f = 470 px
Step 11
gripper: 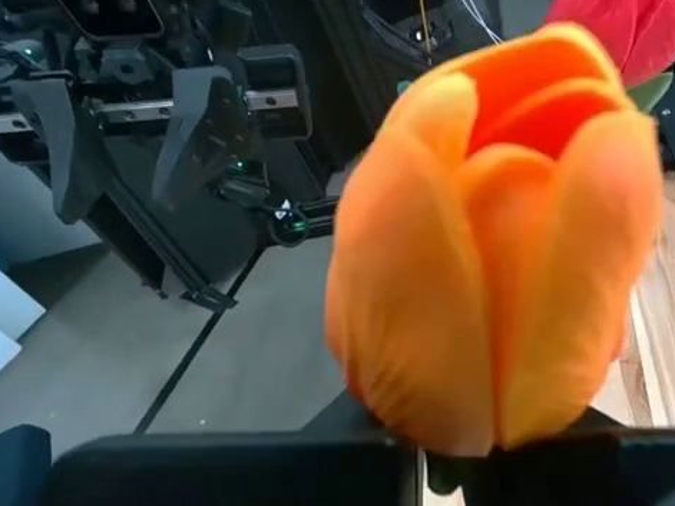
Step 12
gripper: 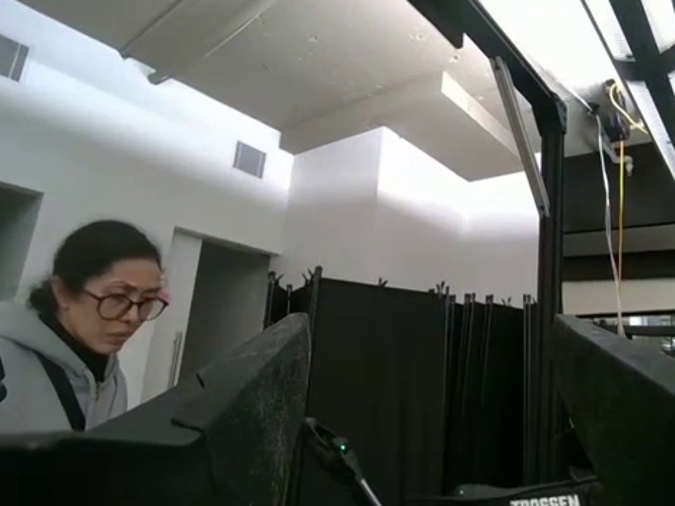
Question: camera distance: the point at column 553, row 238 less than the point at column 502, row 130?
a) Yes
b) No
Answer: a)

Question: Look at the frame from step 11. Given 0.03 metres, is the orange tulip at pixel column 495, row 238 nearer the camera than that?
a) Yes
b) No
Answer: b)

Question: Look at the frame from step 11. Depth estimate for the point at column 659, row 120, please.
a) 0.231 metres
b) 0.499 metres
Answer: b)

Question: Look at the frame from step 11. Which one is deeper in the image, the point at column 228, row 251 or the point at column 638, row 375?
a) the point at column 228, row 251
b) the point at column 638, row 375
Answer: a)

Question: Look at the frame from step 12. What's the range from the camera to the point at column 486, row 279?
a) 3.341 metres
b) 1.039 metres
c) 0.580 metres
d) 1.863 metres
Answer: a)

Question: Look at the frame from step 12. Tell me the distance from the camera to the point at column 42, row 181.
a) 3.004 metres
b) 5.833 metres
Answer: a)

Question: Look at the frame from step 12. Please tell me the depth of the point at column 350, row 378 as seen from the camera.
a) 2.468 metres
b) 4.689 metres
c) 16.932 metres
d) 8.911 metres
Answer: a)

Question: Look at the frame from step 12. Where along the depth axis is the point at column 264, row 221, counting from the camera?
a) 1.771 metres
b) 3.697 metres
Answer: b)

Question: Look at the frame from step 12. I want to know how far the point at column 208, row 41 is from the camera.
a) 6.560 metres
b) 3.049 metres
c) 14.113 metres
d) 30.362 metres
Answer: b)

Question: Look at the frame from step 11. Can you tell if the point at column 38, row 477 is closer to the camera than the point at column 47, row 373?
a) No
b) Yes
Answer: b)

